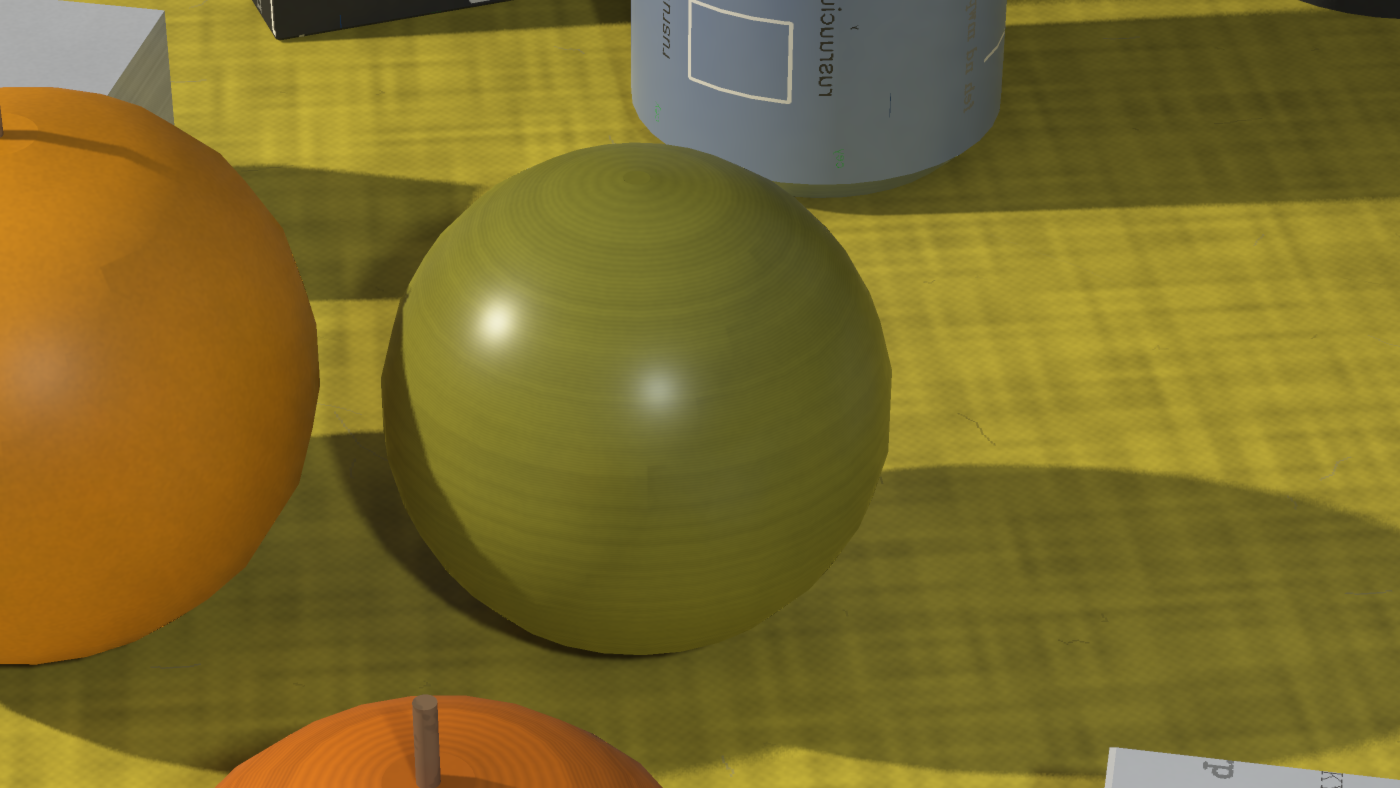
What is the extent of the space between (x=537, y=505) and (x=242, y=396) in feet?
0.13

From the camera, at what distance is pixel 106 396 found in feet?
1.41

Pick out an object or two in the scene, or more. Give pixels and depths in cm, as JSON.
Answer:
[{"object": "ball", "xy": [636, 399], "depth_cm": 43.1}]

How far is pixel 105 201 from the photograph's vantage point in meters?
0.44

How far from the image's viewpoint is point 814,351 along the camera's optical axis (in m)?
0.44

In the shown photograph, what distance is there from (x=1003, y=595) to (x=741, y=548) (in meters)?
0.06

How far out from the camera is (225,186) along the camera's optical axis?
454 mm

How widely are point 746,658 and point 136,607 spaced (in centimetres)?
8.2

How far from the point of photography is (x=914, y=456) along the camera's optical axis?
20.18 inches

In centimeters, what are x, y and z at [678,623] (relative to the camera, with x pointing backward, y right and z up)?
(-44.8, -0.3, -2.9)

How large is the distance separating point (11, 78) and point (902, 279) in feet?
0.46

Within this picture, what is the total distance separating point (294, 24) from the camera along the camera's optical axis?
615 millimetres

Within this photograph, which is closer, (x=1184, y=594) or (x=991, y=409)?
(x=1184, y=594)

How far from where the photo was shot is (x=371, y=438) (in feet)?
1.69

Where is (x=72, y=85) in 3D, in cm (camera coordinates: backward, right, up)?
(-53.3, -9.4, 4.6)

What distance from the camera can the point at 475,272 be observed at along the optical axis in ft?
1.45

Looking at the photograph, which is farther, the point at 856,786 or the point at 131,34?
the point at 131,34
